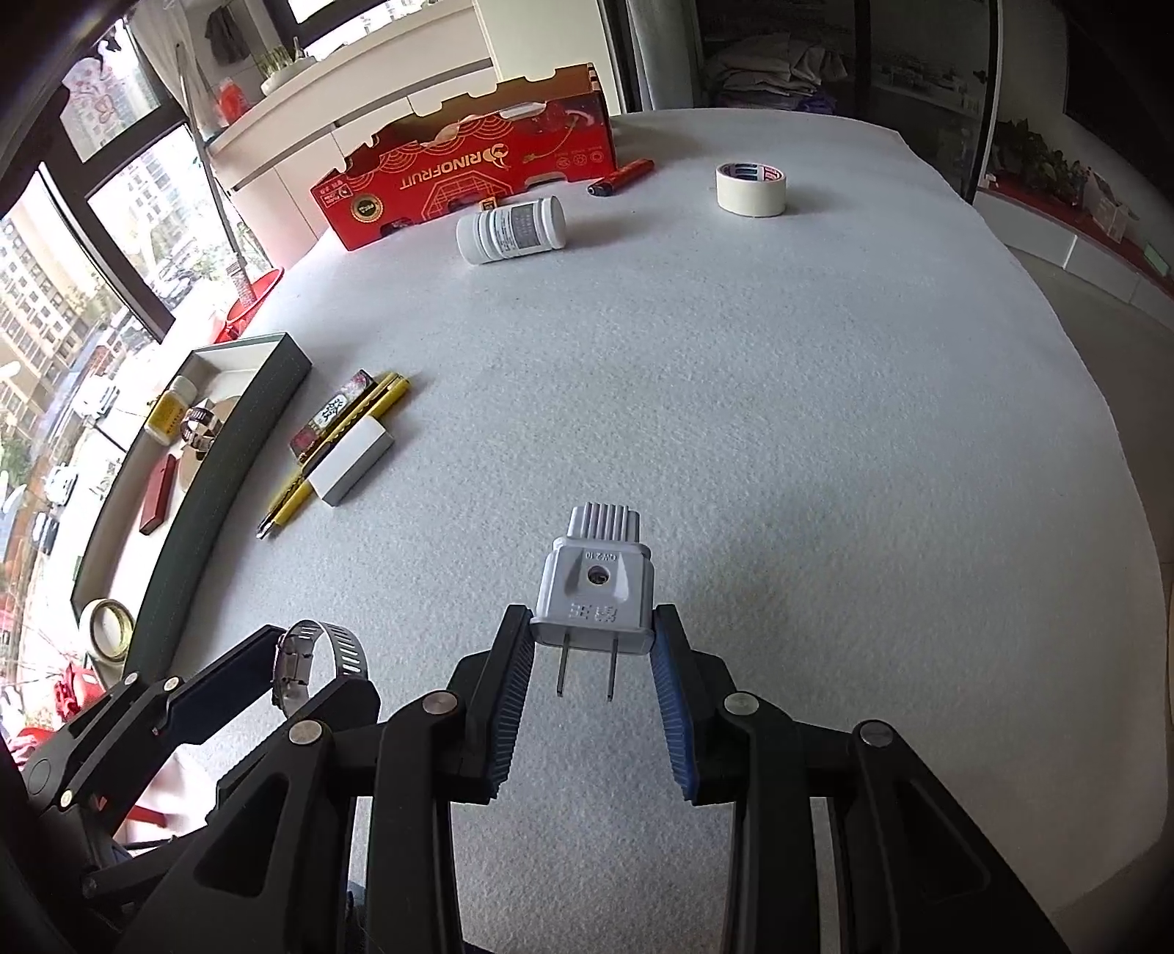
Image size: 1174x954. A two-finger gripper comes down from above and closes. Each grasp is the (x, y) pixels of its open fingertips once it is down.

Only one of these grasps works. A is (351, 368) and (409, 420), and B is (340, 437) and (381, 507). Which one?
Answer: A

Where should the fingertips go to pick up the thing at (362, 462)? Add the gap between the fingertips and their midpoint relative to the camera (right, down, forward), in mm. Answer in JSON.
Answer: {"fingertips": [[287, 451], [368, 487]], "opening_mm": 89, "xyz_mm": [-152, -20, 223]}

